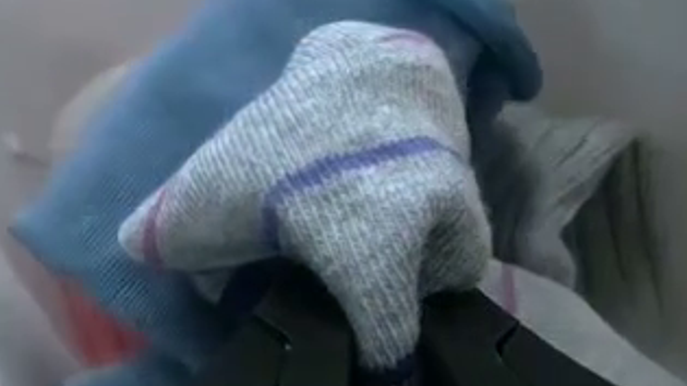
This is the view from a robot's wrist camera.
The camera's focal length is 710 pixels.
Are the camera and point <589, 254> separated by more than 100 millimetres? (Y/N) Y
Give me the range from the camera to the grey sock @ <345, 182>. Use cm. 8.6 centimetres
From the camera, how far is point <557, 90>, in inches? 7.1 inches
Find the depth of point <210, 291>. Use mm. 106 millimetres
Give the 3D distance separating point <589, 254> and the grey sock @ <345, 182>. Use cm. 10.7 centimetres
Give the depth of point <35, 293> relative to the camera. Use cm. 15.1 centimetres
